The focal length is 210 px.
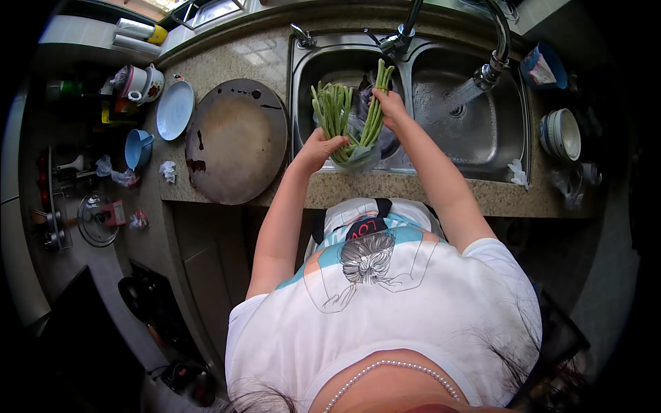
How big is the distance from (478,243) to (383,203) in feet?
0.736

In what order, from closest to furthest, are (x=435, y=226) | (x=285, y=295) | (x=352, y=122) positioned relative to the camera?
1. (x=285, y=295)
2. (x=435, y=226)
3. (x=352, y=122)

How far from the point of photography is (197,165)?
1.902 ft

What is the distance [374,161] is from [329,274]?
0.372 m

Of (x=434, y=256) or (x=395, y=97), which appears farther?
(x=395, y=97)

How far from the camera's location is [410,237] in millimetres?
226

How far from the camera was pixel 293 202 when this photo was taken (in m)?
0.410

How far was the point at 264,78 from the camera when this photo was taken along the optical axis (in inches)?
20.78

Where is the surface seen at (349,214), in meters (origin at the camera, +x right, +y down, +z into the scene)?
(0.054, 0.025, 0.422)

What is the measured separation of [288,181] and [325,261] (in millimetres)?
211

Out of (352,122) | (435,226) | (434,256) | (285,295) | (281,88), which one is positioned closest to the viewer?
(434,256)

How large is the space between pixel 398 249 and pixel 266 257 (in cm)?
25.0

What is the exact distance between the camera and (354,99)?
0.640m

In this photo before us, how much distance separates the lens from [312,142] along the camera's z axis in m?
0.409

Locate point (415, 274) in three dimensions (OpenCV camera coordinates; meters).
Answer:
(0.099, 0.077, 0.202)

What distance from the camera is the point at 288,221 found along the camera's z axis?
1.327 feet

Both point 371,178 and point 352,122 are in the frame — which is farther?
point 352,122

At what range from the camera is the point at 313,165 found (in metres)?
0.415

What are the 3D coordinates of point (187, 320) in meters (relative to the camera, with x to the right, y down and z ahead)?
(-0.708, 0.623, 0.816)

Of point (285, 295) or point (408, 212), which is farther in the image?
point (408, 212)

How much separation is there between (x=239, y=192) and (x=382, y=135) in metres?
0.442

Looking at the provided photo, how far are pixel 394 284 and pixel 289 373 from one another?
5.58 inches

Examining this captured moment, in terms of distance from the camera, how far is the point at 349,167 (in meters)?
0.529
